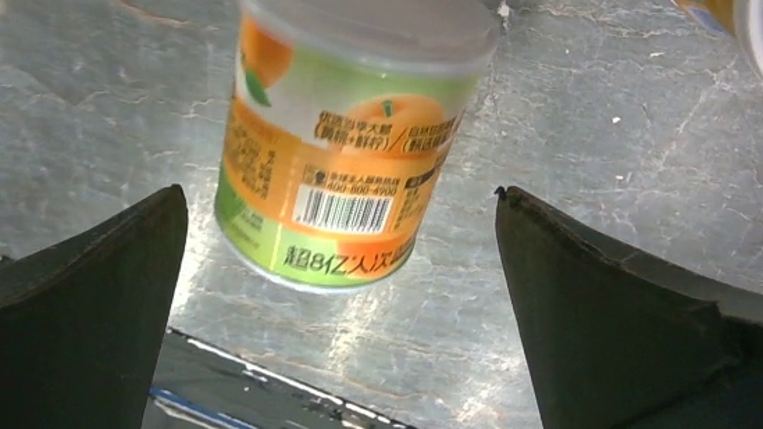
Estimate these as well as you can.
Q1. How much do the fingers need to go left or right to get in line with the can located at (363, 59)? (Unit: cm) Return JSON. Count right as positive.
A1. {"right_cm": 0.6}

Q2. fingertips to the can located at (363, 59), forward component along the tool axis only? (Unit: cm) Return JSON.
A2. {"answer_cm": 1.5}

